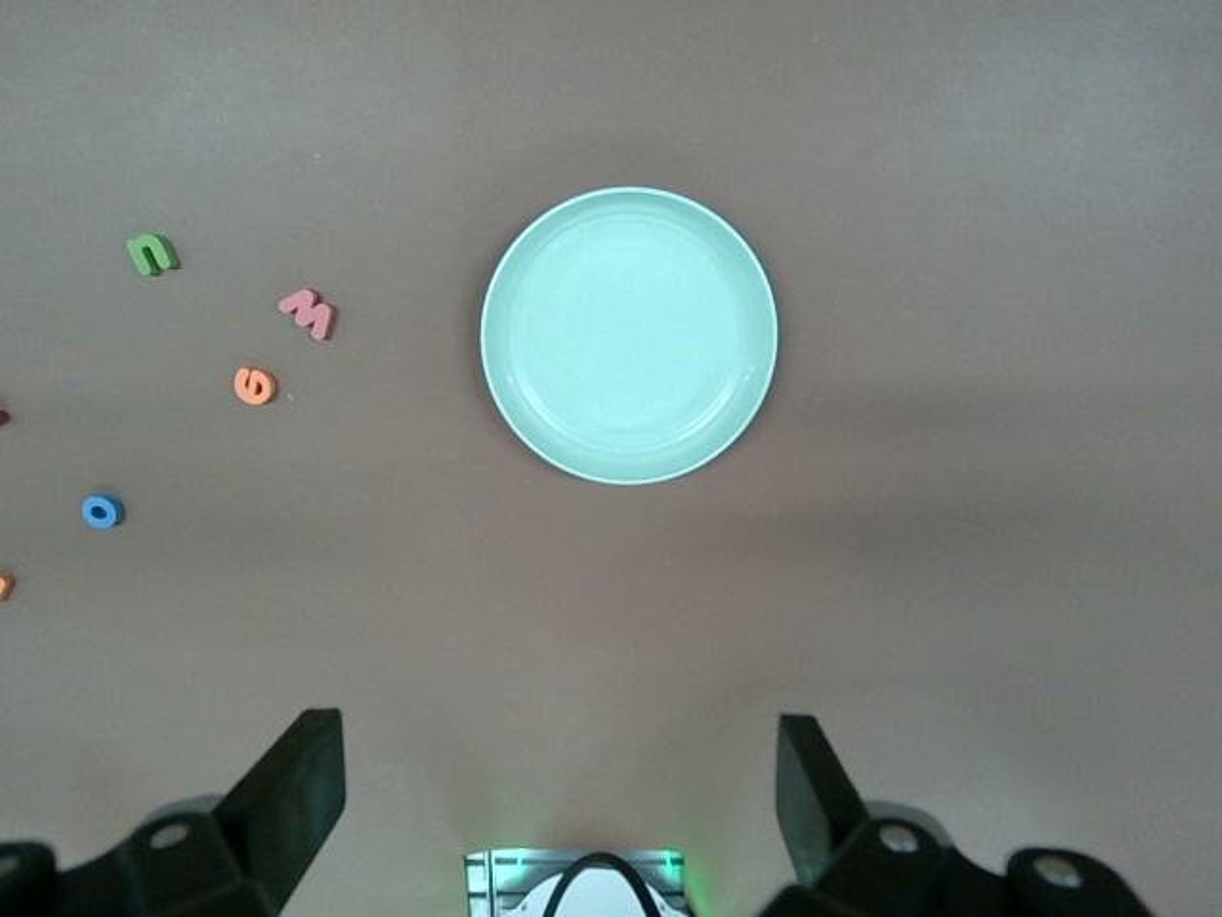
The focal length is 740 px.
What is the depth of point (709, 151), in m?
0.481
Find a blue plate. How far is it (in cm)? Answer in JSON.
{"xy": [631, 329], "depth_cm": 51.2}
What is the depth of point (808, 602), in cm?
58.4
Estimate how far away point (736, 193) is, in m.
0.490
